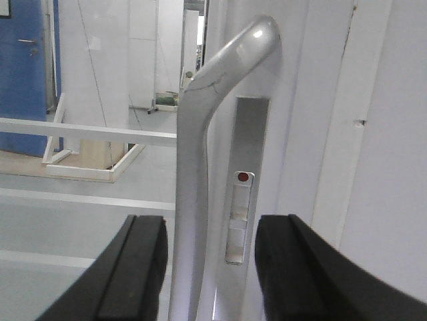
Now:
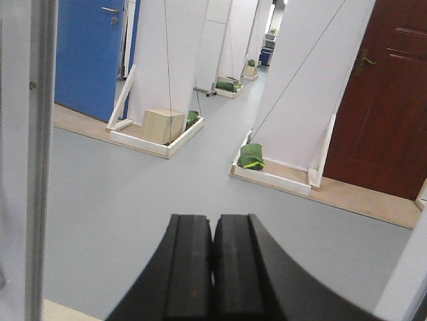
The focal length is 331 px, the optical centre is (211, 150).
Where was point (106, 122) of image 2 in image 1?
[41, 157]
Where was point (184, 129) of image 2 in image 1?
[126, 150]
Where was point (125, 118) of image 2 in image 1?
[61, 149]
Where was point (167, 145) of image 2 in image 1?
[110, 169]
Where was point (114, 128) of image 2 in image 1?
[50, 161]
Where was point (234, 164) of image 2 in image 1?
hidden
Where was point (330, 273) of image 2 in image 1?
hidden
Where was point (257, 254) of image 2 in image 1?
on the gripper
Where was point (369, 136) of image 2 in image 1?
hidden
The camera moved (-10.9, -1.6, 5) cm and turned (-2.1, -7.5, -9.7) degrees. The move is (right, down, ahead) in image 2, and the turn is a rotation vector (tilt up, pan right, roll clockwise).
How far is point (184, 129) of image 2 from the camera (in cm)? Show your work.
Same point in image 1: (126, 150)
Lens distortion: small
Corrected for the turn = (126, 150) rotated by (2.1, 7.5, 9.7) degrees = (173, 128)
Parallax in x = 173 - 184 = -11 px
Pixels from centre = 173 - 211 = -38 px
Depth = (focal length · move right - pixels from centre · move ahead) / parallax = (331 · (-10.9) - (-38) · 5) / (-11) = (-3607.9 - (-190)) / (-11) = -3417.9 / (-11) = 310.7 cm
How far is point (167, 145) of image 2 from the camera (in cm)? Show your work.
Same point in image 1: (110, 169)
Lens distortion: small
Corrected for the turn = (110, 169) rotated by (2.1, 7.5, 9.7) degrees = (155, 143)
Parallax in x = 155 - 167 = -12 px
Pixels from centre = 155 - 211 = -56 px
Depth = (focal length · move right - pixels from centre · move ahead) / parallax = (331 · (-10.9) - (-56) · 5) / (-12) = (-3607.9 - (-280)) / (-12) = -3327.9 / (-12) = 277.3 cm
